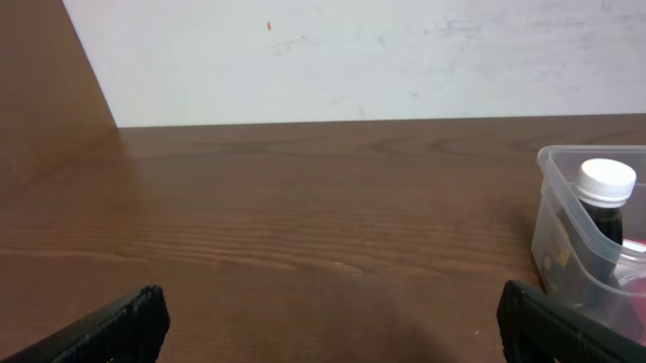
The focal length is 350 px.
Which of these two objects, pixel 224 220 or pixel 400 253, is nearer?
pixel 400 253

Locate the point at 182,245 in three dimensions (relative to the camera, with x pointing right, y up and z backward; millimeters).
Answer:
(-152, -69, -380)

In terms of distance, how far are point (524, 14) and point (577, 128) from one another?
188mm

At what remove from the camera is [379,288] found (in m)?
0.31

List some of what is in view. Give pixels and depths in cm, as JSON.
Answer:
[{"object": "white wall", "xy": [385, 47], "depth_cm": 54.8}]

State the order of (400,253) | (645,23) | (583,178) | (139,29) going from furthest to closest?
(139,29), (645,23), (400,253), (583,178)

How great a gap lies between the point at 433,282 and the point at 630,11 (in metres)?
0.49

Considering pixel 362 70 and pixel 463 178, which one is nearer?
pixel 463 178

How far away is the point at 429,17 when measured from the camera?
1.691ft

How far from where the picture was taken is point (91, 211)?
0.46 metres

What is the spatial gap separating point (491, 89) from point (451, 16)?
0.441 feet

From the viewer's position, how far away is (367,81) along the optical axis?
58.1 centimetres

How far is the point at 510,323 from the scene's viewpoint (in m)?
0.09

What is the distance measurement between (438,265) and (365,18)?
15.30 inches

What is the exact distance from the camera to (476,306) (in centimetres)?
28.2

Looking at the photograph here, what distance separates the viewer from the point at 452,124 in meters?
0.57

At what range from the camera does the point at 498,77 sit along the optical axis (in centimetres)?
54.6

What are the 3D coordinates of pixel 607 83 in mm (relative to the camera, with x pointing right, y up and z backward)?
(436, 150, -527)
